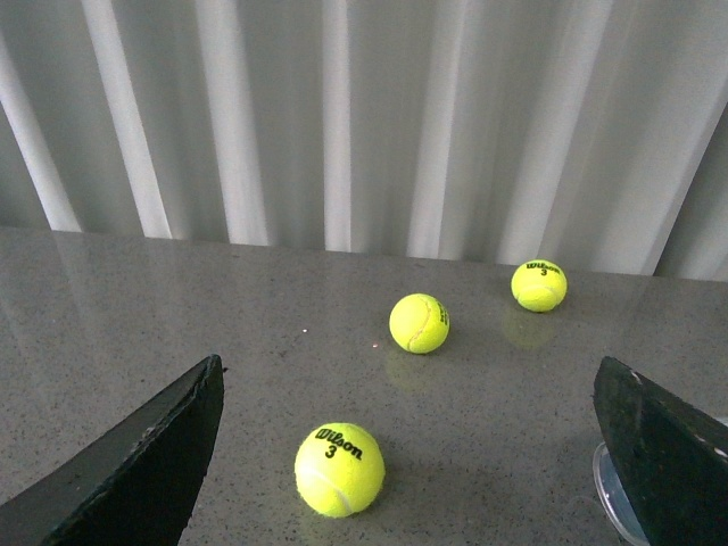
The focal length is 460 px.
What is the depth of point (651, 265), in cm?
70.0
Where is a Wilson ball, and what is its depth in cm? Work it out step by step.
Location: (339, 469)
Opposite edges: (332, 423), (347, 515)
Size in the image = sqrt((347 - 332)**2 + (515 - 423)**2) = 93 px
Real size ~ 6.6 cm
Distance = focal length * real size / size in the image = 460 * 6.6 / 93 = 32.6 cm
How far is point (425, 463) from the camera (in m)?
0.394
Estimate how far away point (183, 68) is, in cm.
61.3
